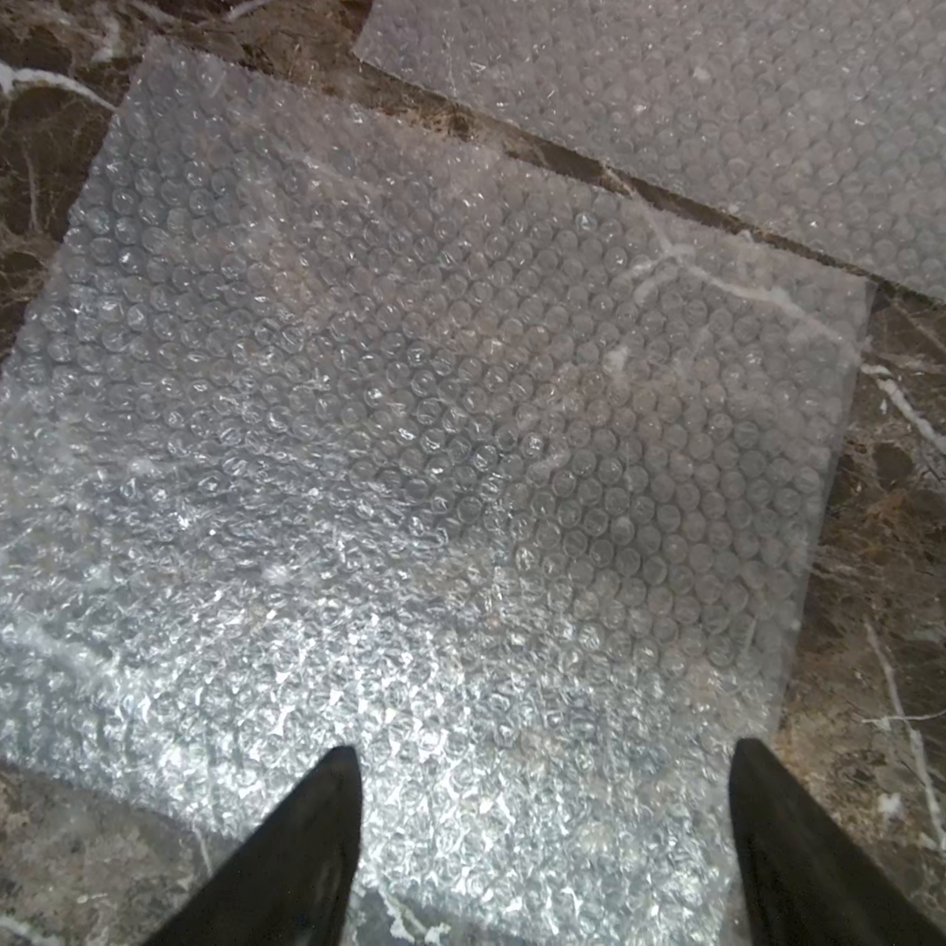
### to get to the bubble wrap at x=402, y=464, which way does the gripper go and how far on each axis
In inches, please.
left 2.2; up 0.0; forward 4.6

